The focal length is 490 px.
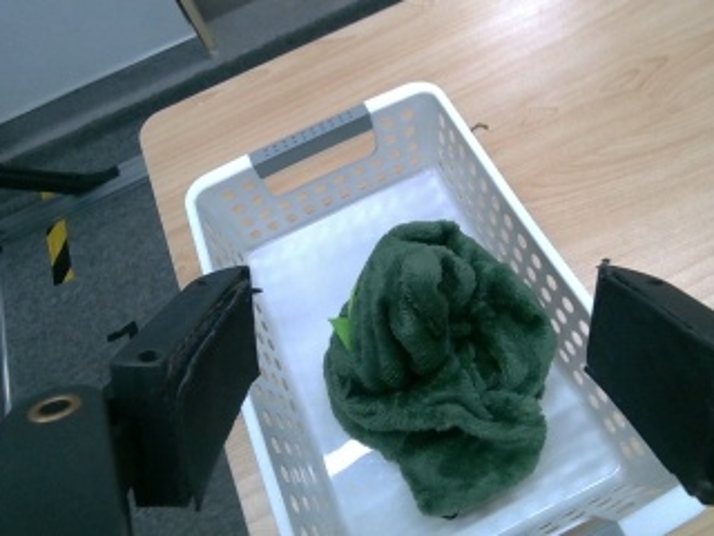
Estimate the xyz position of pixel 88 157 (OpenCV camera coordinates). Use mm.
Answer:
(-725, -298, 1327)

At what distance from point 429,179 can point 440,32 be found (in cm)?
16.3

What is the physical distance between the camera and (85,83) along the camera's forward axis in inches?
52.43

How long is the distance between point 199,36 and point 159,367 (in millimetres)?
1454

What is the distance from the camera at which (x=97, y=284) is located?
113.5cm

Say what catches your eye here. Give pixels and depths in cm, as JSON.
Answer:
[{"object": "grey handle", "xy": [313, 139], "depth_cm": 30.2}, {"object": "white perforated basket", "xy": [480, 177], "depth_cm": 27.8}, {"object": "crumpled dark green towel", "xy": [440, 362], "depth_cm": 22.3}]

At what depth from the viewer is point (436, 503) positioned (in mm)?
231

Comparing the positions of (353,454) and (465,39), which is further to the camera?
(465,39)

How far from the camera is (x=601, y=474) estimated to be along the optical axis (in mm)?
254

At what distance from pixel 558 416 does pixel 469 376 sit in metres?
0.084

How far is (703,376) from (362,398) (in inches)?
7.31

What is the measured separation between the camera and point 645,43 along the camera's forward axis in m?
0.380

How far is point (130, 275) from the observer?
112.7 cm

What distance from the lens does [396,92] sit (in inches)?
12.01

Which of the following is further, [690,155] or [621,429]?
[690,155]

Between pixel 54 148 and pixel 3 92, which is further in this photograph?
pixel 54 148

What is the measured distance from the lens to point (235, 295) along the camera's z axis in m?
0.090

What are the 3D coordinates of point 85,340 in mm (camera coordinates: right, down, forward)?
(-593, 159, 1077)
